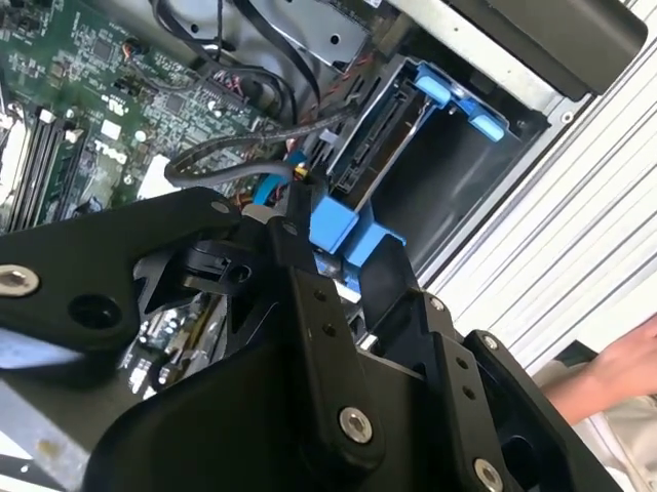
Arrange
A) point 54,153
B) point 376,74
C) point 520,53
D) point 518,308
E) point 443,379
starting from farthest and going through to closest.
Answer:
point 518,308, point 54,153, point 376,74, point 520,53, point 443,379

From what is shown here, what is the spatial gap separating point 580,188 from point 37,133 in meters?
0.455

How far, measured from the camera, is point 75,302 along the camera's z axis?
66 mm

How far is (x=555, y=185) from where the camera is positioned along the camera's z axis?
35.6cm

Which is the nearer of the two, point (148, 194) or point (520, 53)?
point (520, 53)

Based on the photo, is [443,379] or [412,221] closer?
[443,379]

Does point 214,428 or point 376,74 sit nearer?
point 214,428

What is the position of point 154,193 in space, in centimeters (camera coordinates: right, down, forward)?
(-14.5, -4.3, 34.1)

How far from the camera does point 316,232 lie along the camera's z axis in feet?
0.695

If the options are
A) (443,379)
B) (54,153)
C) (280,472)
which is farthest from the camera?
(54,153)

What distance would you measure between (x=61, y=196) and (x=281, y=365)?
0.342 metres

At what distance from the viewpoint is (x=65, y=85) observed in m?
0.307

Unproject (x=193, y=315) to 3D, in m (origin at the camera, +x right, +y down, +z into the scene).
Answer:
(-0.131, 0.070, 0.398)

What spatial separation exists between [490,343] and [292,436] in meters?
0.072

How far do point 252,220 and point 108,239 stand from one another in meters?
0.046

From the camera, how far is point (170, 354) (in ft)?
1.371

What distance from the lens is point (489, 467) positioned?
0.072m

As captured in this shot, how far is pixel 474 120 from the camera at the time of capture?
0.588 ft

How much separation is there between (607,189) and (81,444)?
16.49 inches

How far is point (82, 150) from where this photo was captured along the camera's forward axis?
0.330 metres

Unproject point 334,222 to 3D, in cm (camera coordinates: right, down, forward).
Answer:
(0.4, -1.1, 20.9)

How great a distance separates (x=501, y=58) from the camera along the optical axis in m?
0.159

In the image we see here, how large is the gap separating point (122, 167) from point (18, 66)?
99 mm
